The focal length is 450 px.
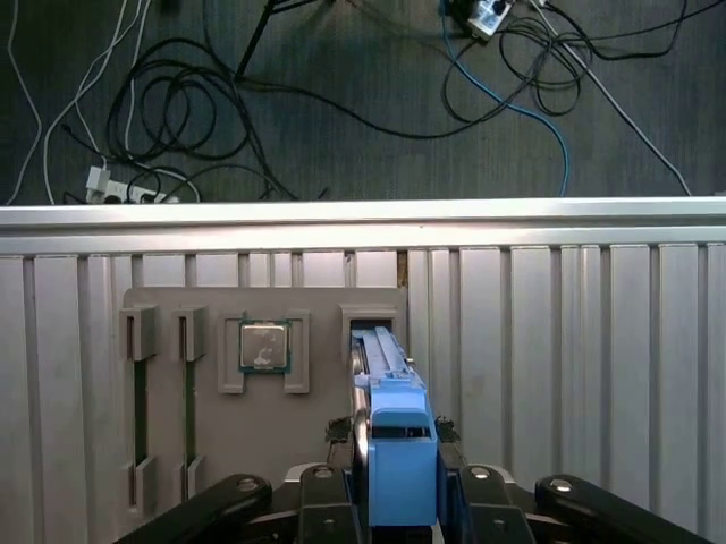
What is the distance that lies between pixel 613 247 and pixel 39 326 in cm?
44.0

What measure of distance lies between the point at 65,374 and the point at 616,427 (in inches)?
16.74

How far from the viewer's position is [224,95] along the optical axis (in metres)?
1.146

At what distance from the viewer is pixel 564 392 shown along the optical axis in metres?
0.349

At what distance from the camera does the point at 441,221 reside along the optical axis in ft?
1.125

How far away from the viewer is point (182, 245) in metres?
0.334

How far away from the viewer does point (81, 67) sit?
1.141 m

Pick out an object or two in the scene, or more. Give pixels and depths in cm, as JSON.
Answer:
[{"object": "ribbed silver metal table", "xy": [567, 375], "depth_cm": 34.9}, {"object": "flat grey plastic holder tray", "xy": [228, 455], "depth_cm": 33.2}]

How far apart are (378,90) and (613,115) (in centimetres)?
63.5

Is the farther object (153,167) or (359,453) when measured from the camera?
(153,167)

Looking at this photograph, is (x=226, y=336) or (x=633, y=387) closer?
(x=226, y=336)

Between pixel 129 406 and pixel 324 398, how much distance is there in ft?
0.458

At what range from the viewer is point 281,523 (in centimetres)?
10.1

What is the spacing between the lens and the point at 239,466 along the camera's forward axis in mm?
332

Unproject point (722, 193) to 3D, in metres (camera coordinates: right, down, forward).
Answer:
(0.983, -0.231, 1.214)

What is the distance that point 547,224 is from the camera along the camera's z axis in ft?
1.139

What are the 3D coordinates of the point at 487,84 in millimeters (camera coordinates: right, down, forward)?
(328, -510, 1177)

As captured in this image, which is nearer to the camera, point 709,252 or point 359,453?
point 359,453
